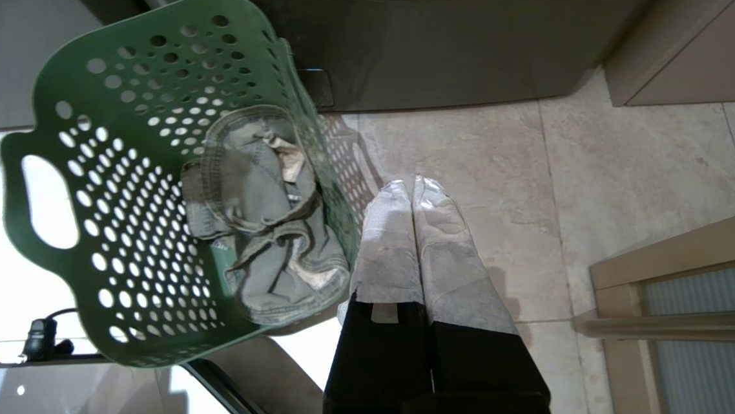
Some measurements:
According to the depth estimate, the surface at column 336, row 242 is 0.698 m from the camera.
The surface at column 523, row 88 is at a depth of 0.697 m.
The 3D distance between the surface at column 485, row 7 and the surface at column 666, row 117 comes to 0.461 m.
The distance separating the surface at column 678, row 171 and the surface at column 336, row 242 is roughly 0.604 m.
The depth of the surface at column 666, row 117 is 0.735 m.
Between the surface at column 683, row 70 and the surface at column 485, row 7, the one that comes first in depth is the surface at column 485, row 7.
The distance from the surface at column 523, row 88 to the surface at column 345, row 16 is 0.344 m.
